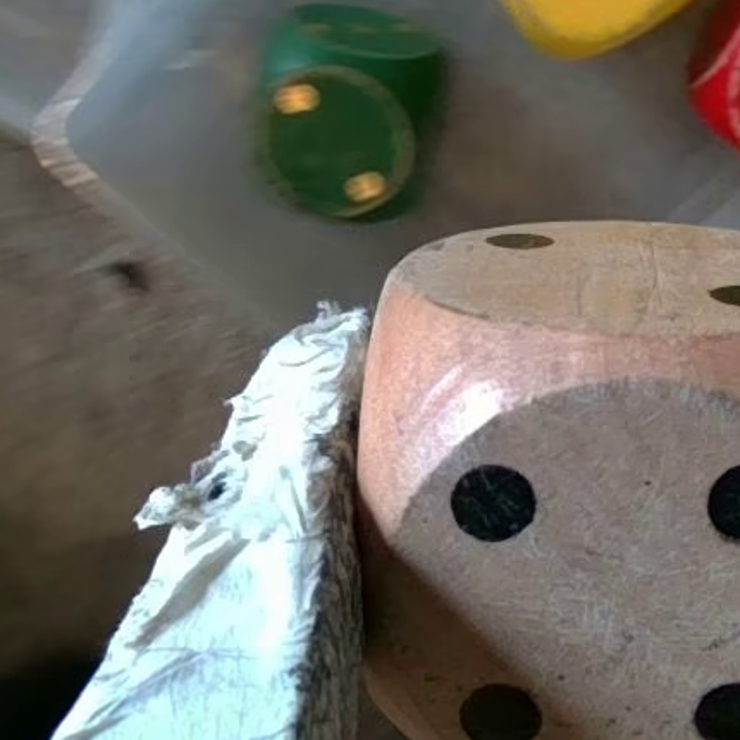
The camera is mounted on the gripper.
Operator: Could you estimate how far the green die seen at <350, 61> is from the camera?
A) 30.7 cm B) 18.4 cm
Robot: A) 30.7 cm
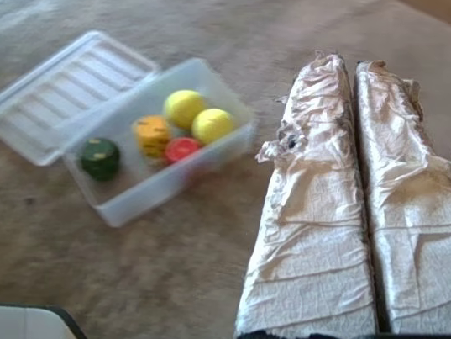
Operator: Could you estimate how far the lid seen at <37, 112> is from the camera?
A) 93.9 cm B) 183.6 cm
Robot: A) 93.9 cm
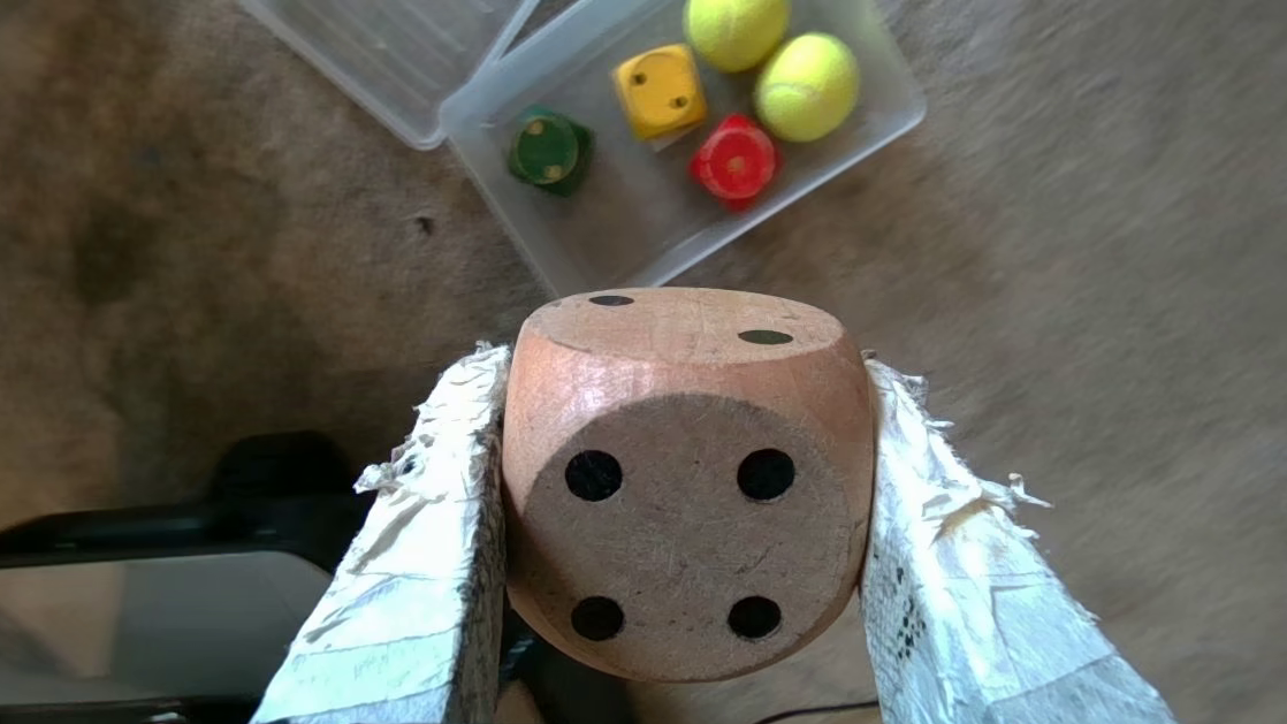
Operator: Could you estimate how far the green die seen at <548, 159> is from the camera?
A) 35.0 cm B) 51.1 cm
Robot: B) 51.1 cm
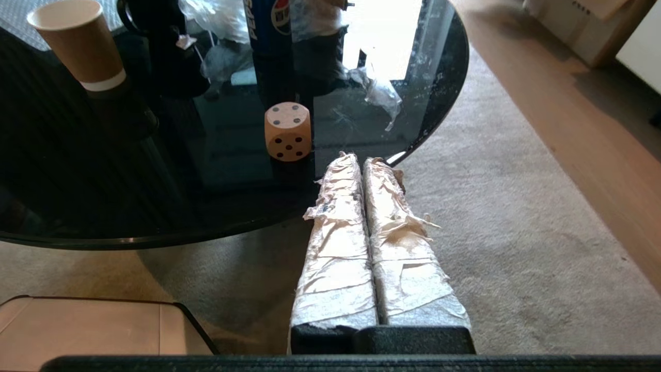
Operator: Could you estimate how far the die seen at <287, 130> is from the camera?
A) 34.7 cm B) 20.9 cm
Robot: A) 34.7 cm
